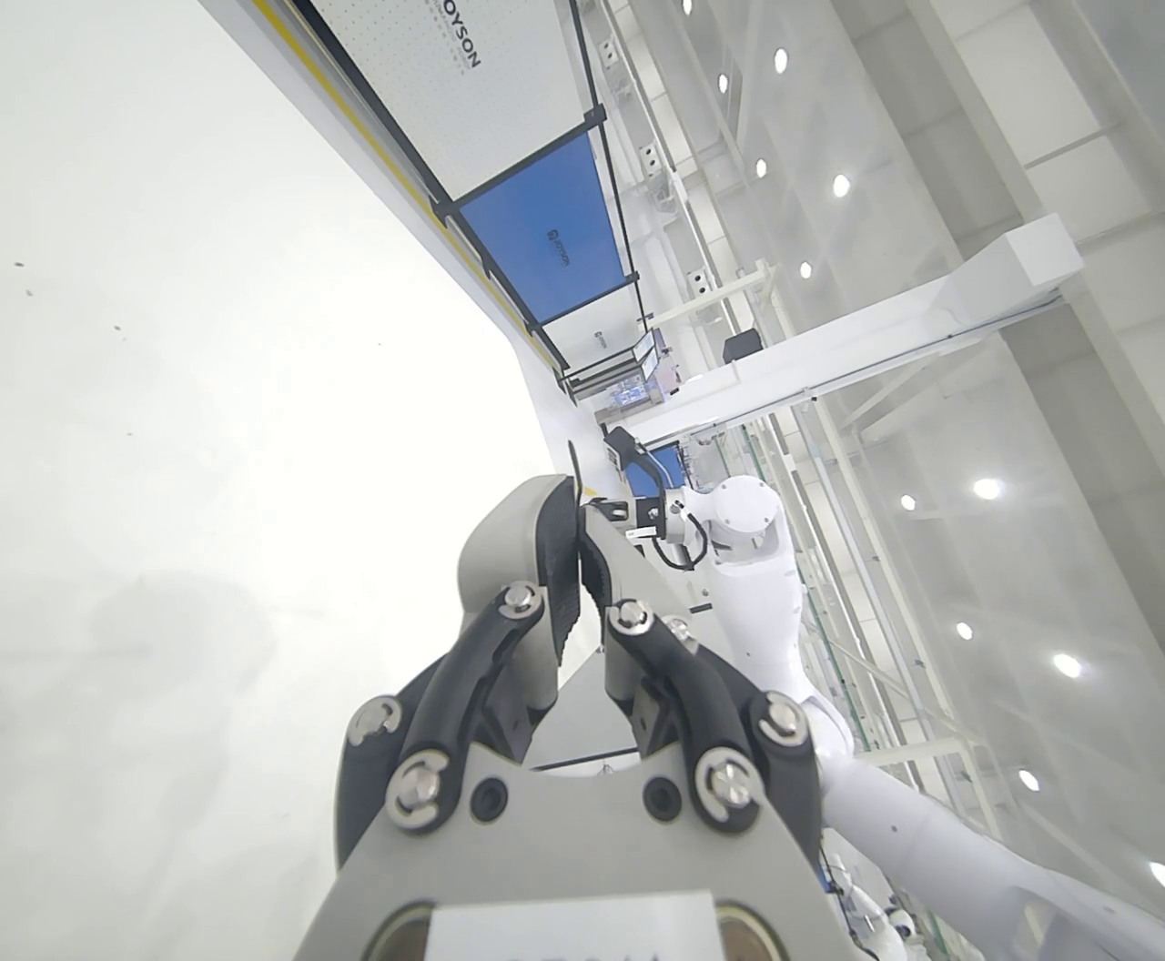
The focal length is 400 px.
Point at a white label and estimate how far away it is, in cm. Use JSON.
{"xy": [653, 925], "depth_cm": 4.6}
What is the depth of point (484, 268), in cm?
228.8
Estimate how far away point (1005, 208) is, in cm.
251.4
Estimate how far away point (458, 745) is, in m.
0.064
